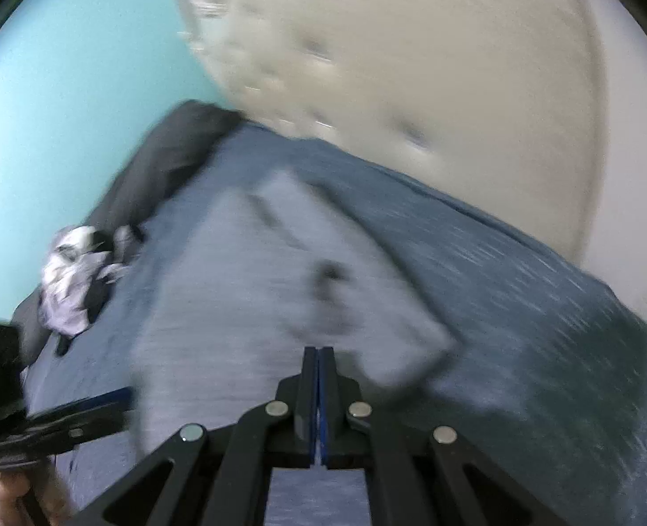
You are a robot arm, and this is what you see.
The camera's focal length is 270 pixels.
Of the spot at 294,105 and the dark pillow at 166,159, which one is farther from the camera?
the dark pillow at 166,159
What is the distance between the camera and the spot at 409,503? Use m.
approximately 0.038 metres
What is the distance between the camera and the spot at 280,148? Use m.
approximately 0.476 metres
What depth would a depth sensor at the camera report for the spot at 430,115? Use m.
approximately 0.157 metres
